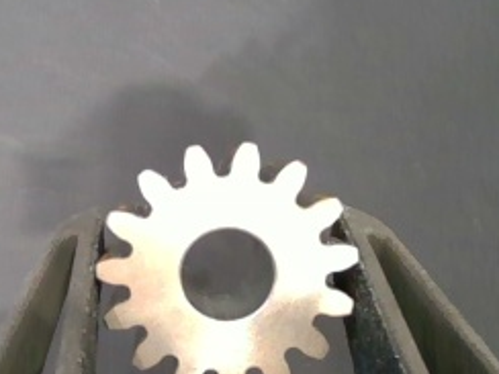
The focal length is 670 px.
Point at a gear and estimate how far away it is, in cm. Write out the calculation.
Location: (219, 201)
Endpoints: (216, 371), (237, 150)
Span in pixels = sqrt((237 - 216)**2 + (371 - 150)**2) = 222 px
Physical span ~ 3.4 cm
Distance from the camera = focal length * physical span / span in pixels = 670 * 3.4 / 222 = 10.3 cm
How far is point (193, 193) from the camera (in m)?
0.10
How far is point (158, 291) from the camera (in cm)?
10.2
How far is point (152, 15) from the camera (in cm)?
17.2
